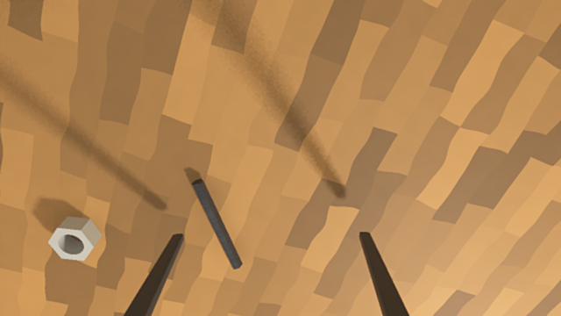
1. What planar nudge makes the fingers point straight at the nut at (x=71, y=244)?
10.5 centimeters left, 1.0 centimeters down
2. Measure the sideways offset of the driver bit at (x=216, y=223) from the jaws.
2.7 centimeters left
3. closest to fingertips? pixel (x=560, y=170) / pixel (x=34, y=182)
Pixel (x=34, y=182)
4. does the tool need to go right to center on pixel (x=415, y=170)
(Y/N)
Y
5. Looking at the wrist camera feed, what's the up/down separation between the driver bit at (x=216, y=223) and the gripper's pointing line?
0.4 centimeters up
6. Given the gripper's current pointing direction, how far ahead of the fingertips is pixel (x=415, y=170)?
Around 1.3 centimeters
7. How much should the hand move up or down, in its own frame, to line up with pixel (x=415, y=170)?
3.0 centimeters up
